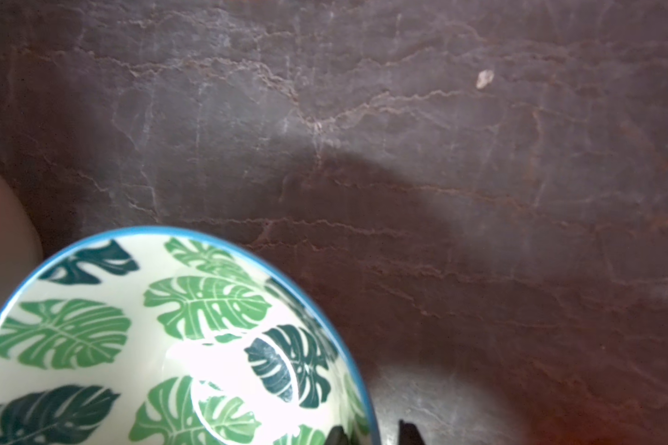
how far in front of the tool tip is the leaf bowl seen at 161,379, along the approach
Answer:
31 mm
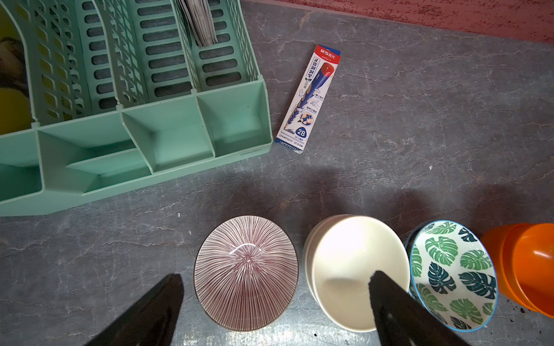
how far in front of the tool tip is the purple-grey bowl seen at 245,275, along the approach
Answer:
106 mm
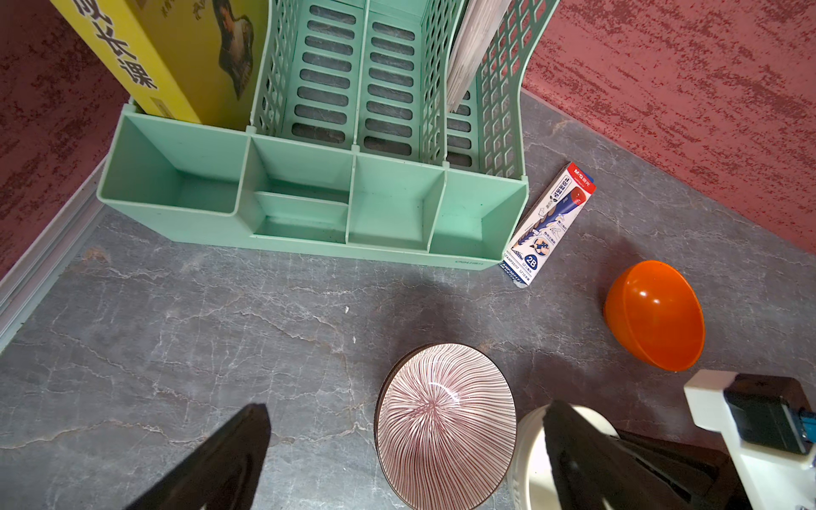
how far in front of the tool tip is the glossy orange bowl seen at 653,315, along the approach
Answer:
221 mm
